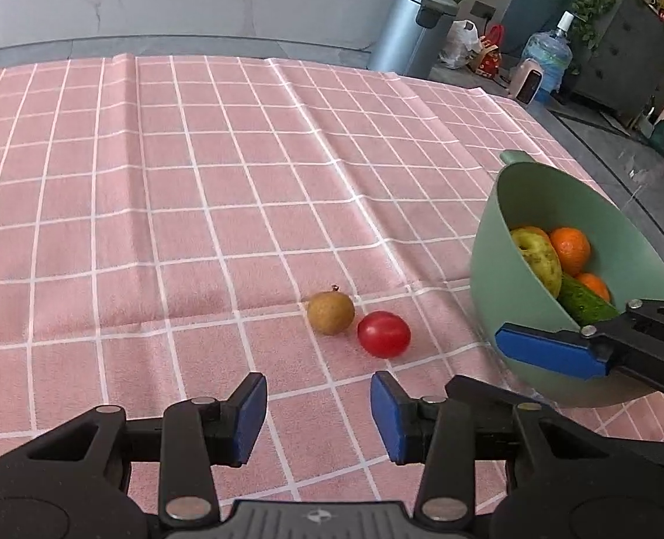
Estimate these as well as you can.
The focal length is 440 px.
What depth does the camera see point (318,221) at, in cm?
about 31.0 cm
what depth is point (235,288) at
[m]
about 0.247 m
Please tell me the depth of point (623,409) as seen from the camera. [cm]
about 28.0 cm
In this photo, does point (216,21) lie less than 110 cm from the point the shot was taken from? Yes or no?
no
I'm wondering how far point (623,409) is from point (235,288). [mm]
about 310 mm
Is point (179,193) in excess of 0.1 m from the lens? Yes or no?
yes
